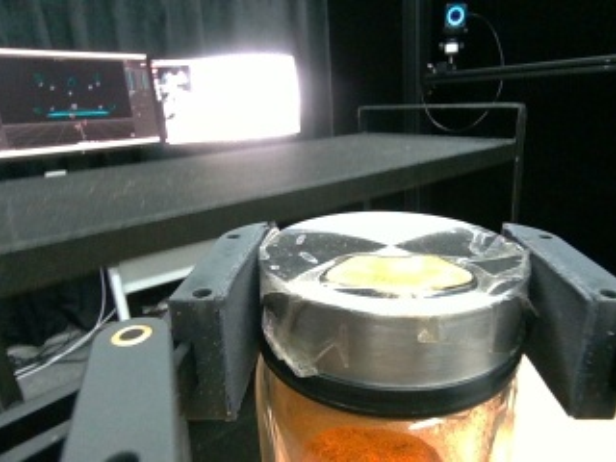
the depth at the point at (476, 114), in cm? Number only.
140.3
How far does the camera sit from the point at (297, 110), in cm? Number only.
217.5
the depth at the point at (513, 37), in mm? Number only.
1284
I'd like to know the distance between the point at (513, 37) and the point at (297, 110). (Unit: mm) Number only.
1139
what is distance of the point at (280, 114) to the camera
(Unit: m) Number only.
2.137
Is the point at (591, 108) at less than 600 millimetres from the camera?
nope
